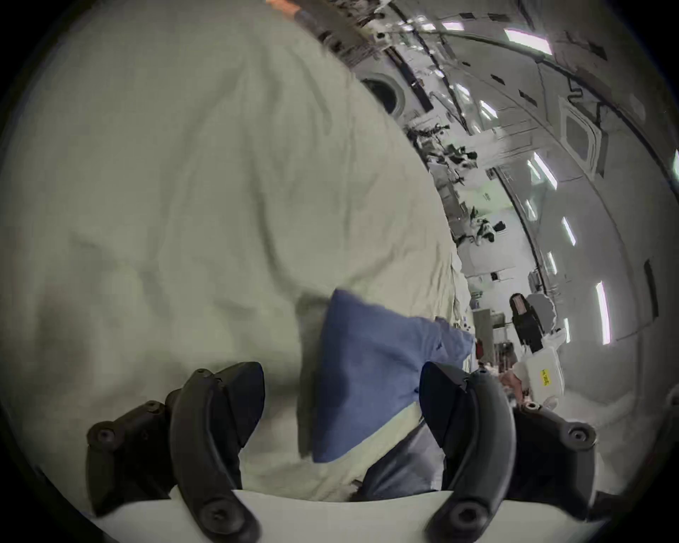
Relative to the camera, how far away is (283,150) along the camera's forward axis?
0.157m

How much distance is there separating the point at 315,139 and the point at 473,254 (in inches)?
202.30

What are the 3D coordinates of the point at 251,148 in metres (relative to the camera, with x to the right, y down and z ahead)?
(-0.070, -0.098, 0.131)

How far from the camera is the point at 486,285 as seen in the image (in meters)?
6.977

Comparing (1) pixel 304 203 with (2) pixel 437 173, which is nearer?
(1) pixel 304 203

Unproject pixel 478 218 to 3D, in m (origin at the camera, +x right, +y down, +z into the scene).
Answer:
(3.022, -1.168, 3.634)

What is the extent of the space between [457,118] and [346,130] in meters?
7.911

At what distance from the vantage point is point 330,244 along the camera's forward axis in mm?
188

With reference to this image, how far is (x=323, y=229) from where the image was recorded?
18.3 centimetres

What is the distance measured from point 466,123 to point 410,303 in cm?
804.0

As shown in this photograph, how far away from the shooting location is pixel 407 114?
112.5 cm

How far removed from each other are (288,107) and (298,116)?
0.016m

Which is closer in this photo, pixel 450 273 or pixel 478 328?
pixel 450 273

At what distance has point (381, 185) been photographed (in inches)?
12.73

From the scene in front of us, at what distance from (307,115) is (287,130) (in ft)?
0.198

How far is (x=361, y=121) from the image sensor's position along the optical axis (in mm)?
345

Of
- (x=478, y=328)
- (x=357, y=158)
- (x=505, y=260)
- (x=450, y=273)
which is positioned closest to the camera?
(x=357, y=158)

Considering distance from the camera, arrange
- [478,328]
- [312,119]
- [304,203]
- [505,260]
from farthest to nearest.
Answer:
[505,260]
[478,328]
[312,119]
[304,203]

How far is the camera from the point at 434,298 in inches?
17.28

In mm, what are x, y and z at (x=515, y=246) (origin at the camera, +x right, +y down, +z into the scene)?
(4120, -599, 3518)

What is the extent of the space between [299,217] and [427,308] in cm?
32.8

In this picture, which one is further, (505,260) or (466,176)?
(466,176)

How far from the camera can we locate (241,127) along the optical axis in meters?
0.123
